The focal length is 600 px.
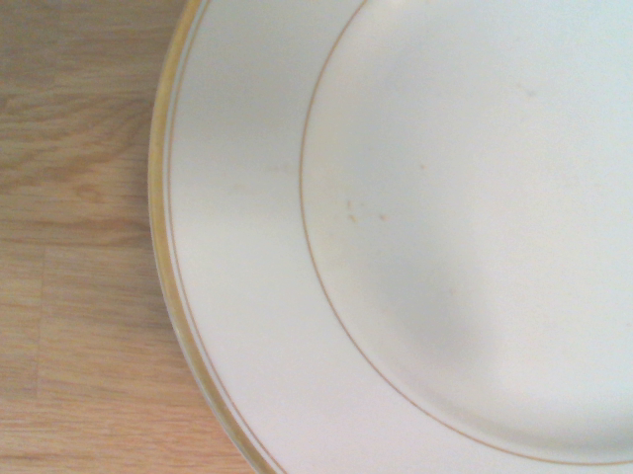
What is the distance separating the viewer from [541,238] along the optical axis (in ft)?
0.63

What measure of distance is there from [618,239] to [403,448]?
9.4 cm

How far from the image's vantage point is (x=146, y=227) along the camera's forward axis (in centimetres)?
20.1

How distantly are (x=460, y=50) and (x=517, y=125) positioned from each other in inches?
1.20

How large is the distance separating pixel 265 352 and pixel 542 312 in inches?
3.47

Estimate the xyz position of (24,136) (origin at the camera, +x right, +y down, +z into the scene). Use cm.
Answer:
(-9.9, -3.2, 20.4)

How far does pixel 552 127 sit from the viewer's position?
193mm

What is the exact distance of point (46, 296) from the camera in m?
0.20

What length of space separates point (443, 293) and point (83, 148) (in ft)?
0.42

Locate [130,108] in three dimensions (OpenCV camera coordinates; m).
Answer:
(-0.064, -0.042, 0.206)

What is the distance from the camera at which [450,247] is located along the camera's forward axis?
0.631 ft

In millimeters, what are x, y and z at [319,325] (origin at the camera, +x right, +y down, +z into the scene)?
(1, 29, 184)

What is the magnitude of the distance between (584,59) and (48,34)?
178mm

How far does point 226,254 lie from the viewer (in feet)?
0.60

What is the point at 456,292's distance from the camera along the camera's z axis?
0.630 ft

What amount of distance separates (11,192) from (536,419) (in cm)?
18.6

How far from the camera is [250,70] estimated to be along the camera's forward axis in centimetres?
18.5

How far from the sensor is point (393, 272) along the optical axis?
0.632 ft
